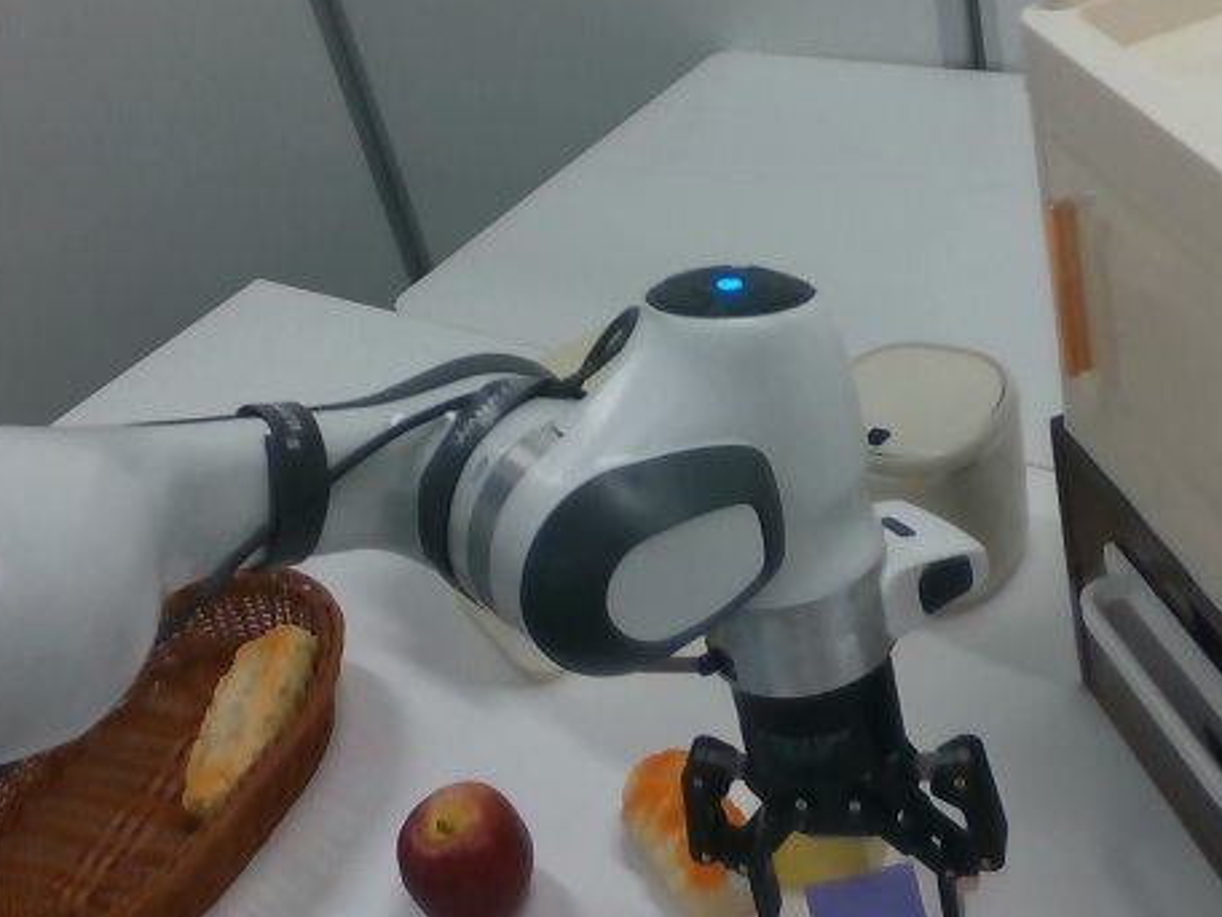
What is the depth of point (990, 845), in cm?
74.7
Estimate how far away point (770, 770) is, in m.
0.731
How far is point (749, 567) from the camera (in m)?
0.630
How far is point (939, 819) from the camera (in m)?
0.772
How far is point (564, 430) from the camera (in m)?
0.632
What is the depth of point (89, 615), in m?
0.495
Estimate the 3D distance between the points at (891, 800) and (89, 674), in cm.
39.0
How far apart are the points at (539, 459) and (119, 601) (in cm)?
17.3
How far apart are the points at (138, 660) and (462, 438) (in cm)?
17.5
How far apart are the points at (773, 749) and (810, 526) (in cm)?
12.2
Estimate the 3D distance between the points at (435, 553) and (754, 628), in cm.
13.7
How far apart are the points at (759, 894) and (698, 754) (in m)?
0.081
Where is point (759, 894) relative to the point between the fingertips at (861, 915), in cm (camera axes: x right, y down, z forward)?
-5.1, -1.2, -0.5
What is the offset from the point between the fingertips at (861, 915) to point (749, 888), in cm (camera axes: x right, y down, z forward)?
-5.6, -1.3, 0.1
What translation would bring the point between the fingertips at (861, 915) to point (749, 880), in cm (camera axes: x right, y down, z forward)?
-5.6, -1.8, -0.2
